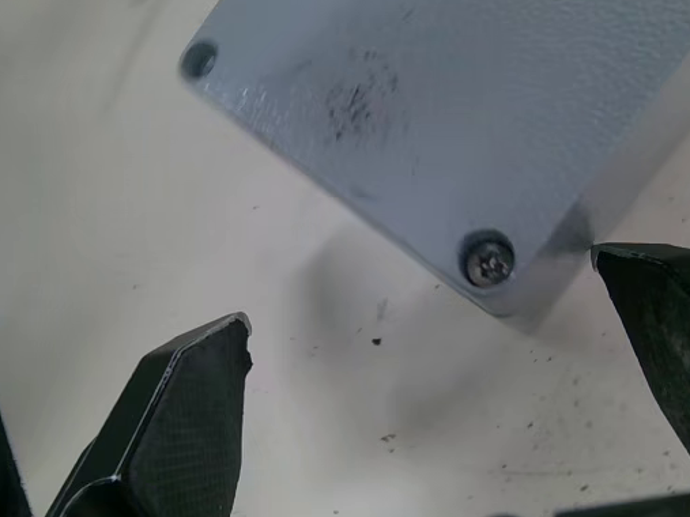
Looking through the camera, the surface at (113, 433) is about 0.068 m away.
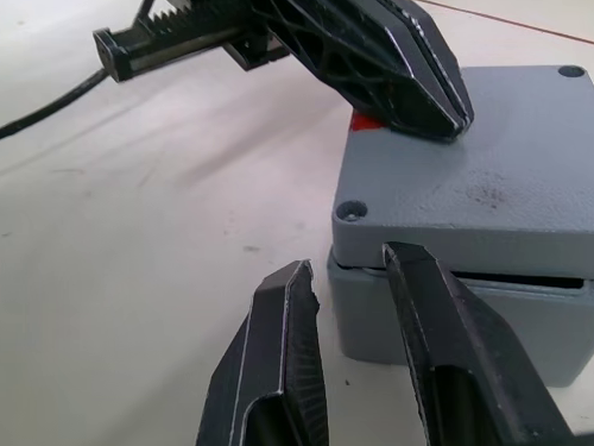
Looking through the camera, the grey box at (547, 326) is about 0.107 m away.
